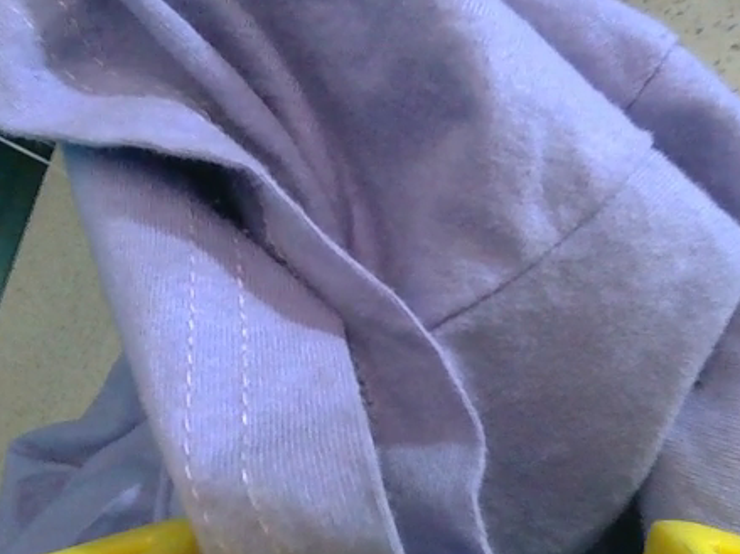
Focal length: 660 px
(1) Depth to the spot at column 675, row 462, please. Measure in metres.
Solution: The spot at column 675, row 462 sits about 0.088 m away.
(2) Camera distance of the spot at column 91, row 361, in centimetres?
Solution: The spot at column 91, row 361 sits about 39.9 cm away.
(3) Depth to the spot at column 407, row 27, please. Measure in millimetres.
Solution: 89 mm or so.
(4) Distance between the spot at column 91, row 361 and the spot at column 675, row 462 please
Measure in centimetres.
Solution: Best guess: 37.5 cm.
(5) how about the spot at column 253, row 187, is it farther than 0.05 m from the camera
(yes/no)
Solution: yes
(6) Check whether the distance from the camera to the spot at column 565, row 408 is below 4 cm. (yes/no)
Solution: no
